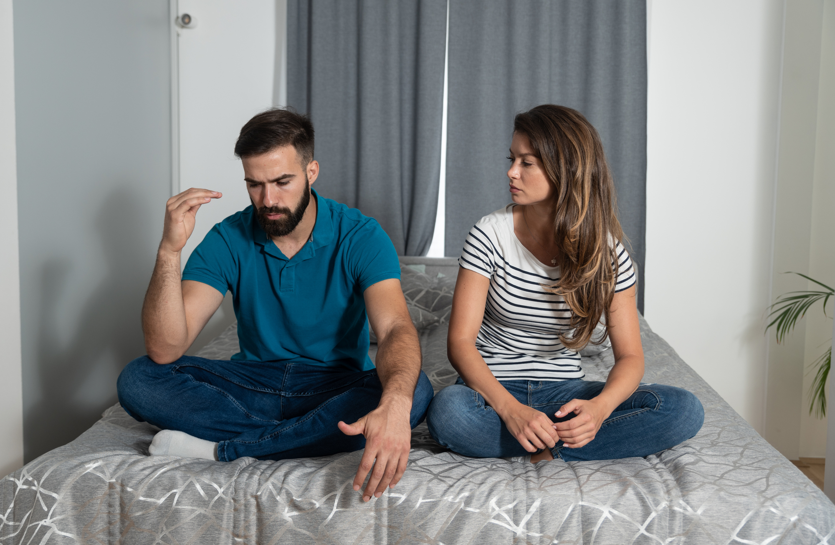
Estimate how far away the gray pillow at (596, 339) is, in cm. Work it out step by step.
Endpoints: (603, 323), (582, 356)
Physical span ≈ 13.1 cm
Span in pixels = √((603 − 582)² + (356 − 323)²) = 39 px
Focal length ≈ 590 px
Depth = focal length × physical span ÷ span in pixels = 590 × 13.1 ÷ 39 = 198.2 cm
